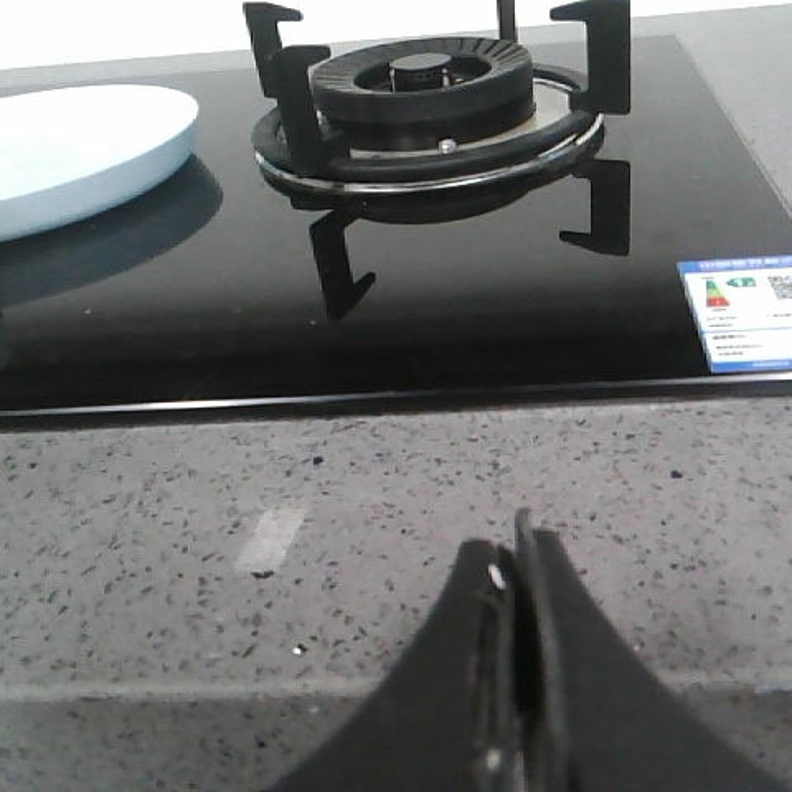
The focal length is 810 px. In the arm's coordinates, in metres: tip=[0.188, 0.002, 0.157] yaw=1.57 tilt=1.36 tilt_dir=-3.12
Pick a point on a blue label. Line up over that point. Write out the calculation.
Blue label: pixel (777, 312)
Spot straight below the gripper: (545, 779)
Error right in the image ≈ 0.077 m
Error up in the image ≈ 0.134 m
Image right, in the arm's axes = (cos(yaw), sin(yaw)) = (cos(1.57), sin(1.57)) = (0.001, 1.000)
Image up, in the arm's axes = (-sin(yaw), cos(yaw)) = (-1.000, 0.001)
Move = error right · image right + error up · image up = 0.077 · (0.001, 1.000) + 0.134 · (-1.000, 0.001) = (-0.134, 0.077) m
New position = tip + move = (0.188, 0.002) + (-0.134, 0.077) = (0.054, 0.079) m
Distance to move = √((-0.134)² + 0.077²) = 0.155 m
Lined up before moving (within 0.02 m)? 0.155 ≥ 0.02, so no
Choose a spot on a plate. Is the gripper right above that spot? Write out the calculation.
Plate: pixel (66, 157)
Spot straight below the gripper: (545, 779)
Error right in the image ≈ -0.228 m
Error up in the image ≈ 0.332 m
Image right, in the arm's axes = (cos(yaw), sin(yaw)) = (cos(1.57), sin(1.57)) = (0.001, 1.000)
Image up, in the arm's axes = (-sin(yaw), cos(yaw)) = (-1.000, 0.001)
Move = error right · image right + error up · image up = -0.228 · (0.001, 1.000) + 0.332 · (-1.000, 0.001) = (-0.332, -0.228) m
New position = tip + move = (0.188, 0.002) + (-0.332, -0.228) = (-0.144, -0.226) m
Distance to move = √((-0.332)² + (-0.228)²) = 0.403 m
Lined up (within 0.02 m)? 0.403 ≥ 0.02, so no
